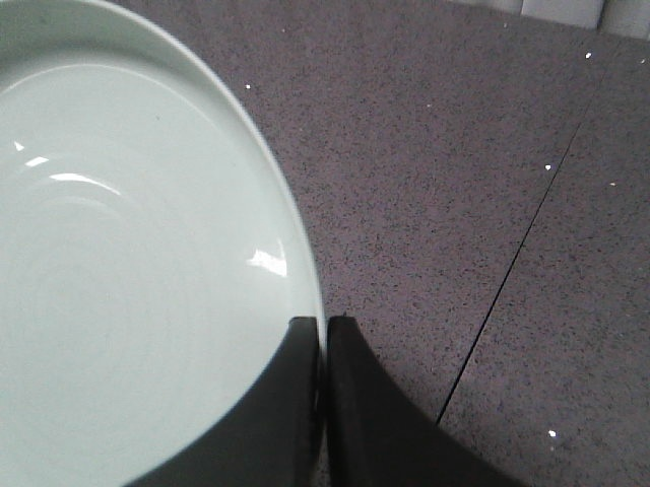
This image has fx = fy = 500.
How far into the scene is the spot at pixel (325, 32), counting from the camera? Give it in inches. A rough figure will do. 27
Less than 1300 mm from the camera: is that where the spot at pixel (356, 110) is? Yes
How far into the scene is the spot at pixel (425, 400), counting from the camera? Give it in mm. 385
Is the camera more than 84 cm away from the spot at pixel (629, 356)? No
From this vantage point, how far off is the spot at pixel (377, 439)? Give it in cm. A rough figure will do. 7
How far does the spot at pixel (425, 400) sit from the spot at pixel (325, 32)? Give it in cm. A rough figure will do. 50
